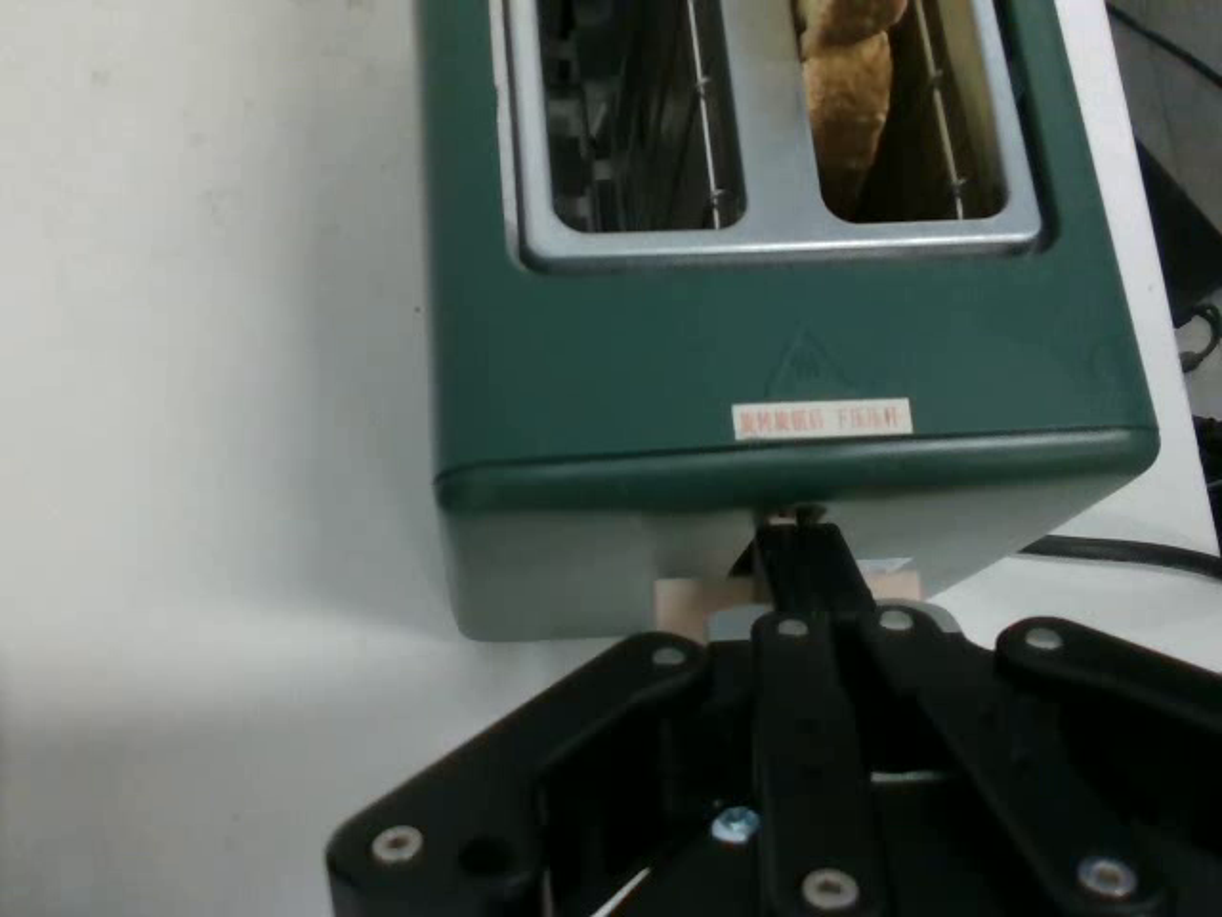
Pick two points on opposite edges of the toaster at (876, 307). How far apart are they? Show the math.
Physical span ~ 12.0 cm
Opposite edges: (431, 321), (1125, 300)
Span in pixels = sqrt((1125 - 431)**2 + (321 - 300)**2) = 694 px
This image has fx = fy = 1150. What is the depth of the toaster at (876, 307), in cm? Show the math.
Distance = focal length * physical span / span in pixels = 1150 * 12.0 / 694 = 19.9 cm
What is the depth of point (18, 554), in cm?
32.2
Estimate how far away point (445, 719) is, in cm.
31.8
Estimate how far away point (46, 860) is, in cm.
29.7
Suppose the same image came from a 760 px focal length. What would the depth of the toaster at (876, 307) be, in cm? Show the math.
Distance = focal length * physical span / span in pixels = 760 * 12.0 / 694 = 13.1 cm
